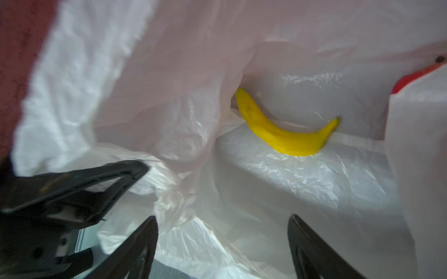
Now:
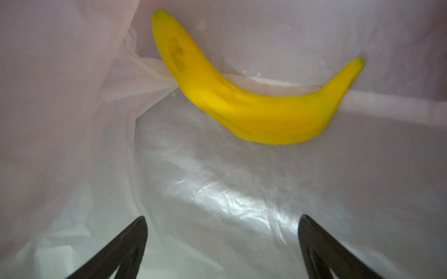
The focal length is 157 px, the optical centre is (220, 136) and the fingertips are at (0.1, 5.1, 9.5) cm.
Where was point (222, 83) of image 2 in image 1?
[269, 124]
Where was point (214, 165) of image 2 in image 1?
[261, 166]
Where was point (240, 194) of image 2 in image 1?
[275, 184]
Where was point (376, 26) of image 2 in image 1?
[347, 103]
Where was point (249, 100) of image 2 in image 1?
[283, 133]
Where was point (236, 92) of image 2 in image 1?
[276, 129]
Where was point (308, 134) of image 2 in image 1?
[311, 152]
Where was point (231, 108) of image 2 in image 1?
[273, 136]
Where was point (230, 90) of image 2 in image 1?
[273, 128]
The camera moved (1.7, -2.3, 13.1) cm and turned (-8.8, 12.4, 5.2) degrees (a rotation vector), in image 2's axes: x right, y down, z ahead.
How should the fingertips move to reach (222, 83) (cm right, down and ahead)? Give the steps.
Match in image 1: (269, 124)
Lens distortion: small
Corrected for the turn = (269, 124) rotated by (8.8, -12.4, -5.2) degrees = (232, 97)
Disparity in y = 97 - 83 = 14 px
Pixels from centre = 97 - 136 = -39 px
Depth = (focal length * move down - pixels from centre * move ahead) / disparity = (157 * (-2.3) - (-39) * 13.1) / 14 = (-361.1 - (-510.9)) / 14 = 149.8 / 14 = 10.7 cm
Right of the camera ~ 0.1 cm
Down from the camera ~ -3.4 cm
From the fingertips = (right, down, depth) - fingertips = (0.1, -3.4, 10.7) - (0.1, 5.1, 9.5) = (0.0, -8.5, 1.2) cm
Would closing now pinch that exact spot? no
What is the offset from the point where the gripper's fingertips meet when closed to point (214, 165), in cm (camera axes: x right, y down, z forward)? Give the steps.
Match in image 1: (261, 166)
Lens distortion: small
Corrected for the turn = (261, 166) rotated by (8.8, -12.4, -5.2) degrees = (227, 139)
Disparity in y = 139 - 165 = -26 px
Pixels from centre = 139 - 136 = 3 px
Depth = (focal length * move down - pixels from centre * move ahead) / disparity = (157 * (-2.3) - 3 * 13.1) / (-26) = (-361.1 - 39.3) / (-26) = -400.4 / (-26) = 15.4 cm
Right of the camera ~ -0.6 cm
Down from the camera ~ 2.6 cm
From the fingertips = (right, down, depth) - fingertips = (-0.6, 2.6, 15.4) - (0.1, 5.1, 9.5) = (-0.7, -2.5, 5.9) cm
Would closing now pinch that exact spot? no
